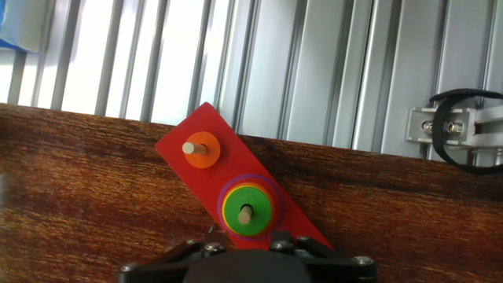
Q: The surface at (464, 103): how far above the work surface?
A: 1.7 centimetres
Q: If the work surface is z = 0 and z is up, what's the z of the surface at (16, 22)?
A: 3.1 centimetres
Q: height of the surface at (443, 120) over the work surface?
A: 3.0 centimetres
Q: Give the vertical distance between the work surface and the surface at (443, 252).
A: 0.0 centimetres
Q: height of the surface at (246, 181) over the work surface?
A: 3.0 centimetres
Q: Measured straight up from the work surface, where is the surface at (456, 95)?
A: 2.2 centimetres
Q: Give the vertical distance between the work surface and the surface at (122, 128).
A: 0.0 centimetres
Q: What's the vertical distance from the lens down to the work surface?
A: 30.5 centimetres
